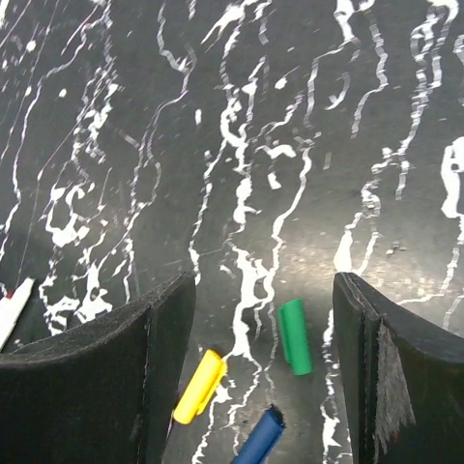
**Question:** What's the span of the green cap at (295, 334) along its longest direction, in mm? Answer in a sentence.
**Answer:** At full length, the green cap at (295, 334) measures close to 40 millimeters.

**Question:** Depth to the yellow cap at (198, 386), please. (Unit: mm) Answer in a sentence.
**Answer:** Looking through the camera, the yellow cap at (198, 386) is about 215 millimeters away.

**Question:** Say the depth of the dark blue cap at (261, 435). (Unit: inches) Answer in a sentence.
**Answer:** Seen from the camera, the dark blue cap at (261, 435) lies at a depth of 8.2 inches.

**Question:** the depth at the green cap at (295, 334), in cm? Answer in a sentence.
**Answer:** In camera coordinates, the green cap at (295, 334) has a depth of 21.4 centimeters.

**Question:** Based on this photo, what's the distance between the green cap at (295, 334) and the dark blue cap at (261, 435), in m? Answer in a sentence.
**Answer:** The distance from the green cap at (295, 334) to the dark blue cap at (261, 435) is 0.057 meters.

